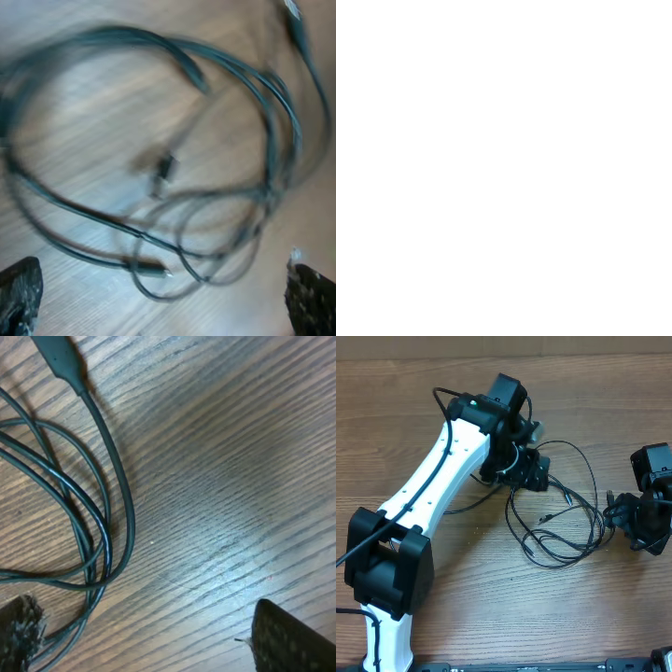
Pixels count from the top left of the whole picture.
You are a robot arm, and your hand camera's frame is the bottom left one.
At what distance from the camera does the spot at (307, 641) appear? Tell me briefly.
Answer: It's 68 mm away.
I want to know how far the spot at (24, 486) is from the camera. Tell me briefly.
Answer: The depth is 173 mm.
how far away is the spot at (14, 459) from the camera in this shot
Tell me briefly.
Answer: Around 159 mm.
